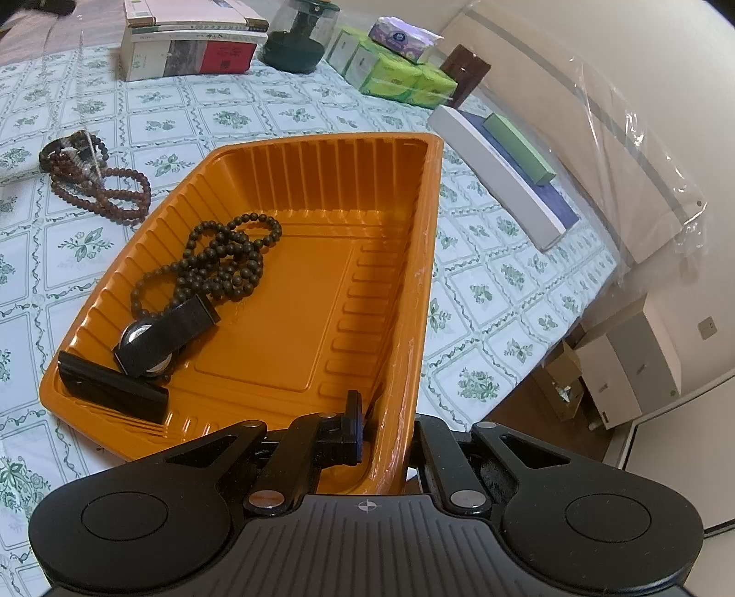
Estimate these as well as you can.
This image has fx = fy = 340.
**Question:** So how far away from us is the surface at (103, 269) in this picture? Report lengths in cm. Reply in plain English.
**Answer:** The surface at (103, 269) lies at roughly 21cm from the camera.

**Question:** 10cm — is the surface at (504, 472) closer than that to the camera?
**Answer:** yes

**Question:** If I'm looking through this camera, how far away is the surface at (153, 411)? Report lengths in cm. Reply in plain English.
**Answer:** Relative to the camera, the surface at (153, 411) sits at a depth of 17cm.

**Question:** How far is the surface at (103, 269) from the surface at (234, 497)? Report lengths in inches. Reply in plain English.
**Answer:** The estimated distance from the surface at (234, 497) to the surface at (103, 269) is 10in.

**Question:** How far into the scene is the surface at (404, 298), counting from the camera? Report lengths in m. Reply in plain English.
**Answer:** From the viewpoint of this photo, the surface at (404, 298) is 0.13m away.

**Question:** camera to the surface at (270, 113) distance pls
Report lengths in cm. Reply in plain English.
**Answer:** In this image, the depth of the surface at (270, 113) is roughly 41cm.

